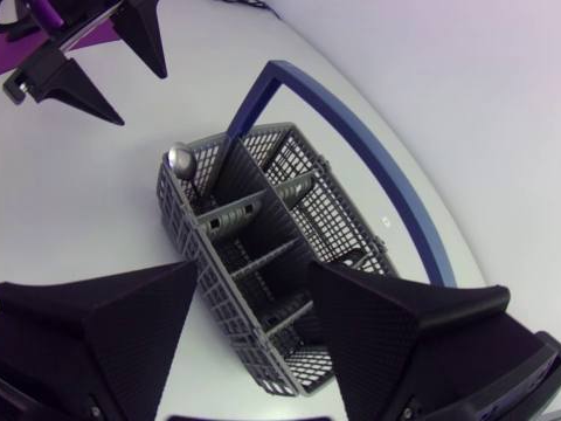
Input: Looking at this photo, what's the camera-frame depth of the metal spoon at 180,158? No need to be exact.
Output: Somewhere near 8 in.
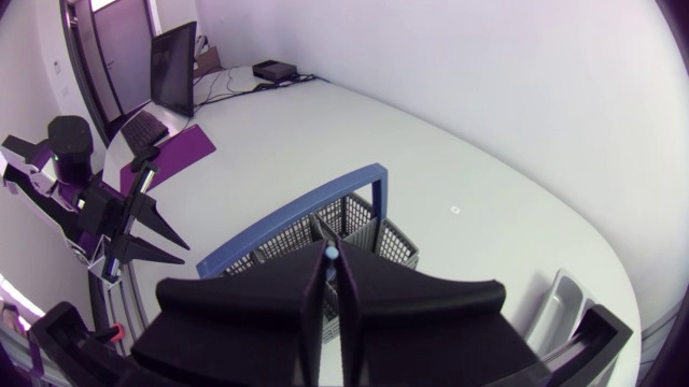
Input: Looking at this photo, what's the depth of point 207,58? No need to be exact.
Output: Somewhere near 70 in.
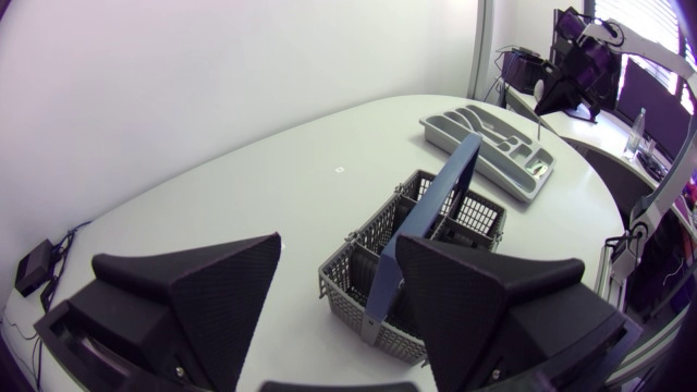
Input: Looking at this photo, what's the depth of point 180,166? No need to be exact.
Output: Somewhere near 23 in.
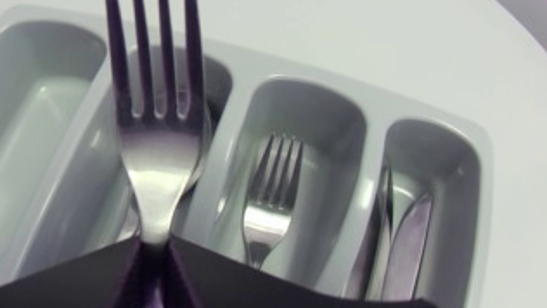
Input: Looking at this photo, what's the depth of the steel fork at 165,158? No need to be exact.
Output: Somewhere near 4 in.
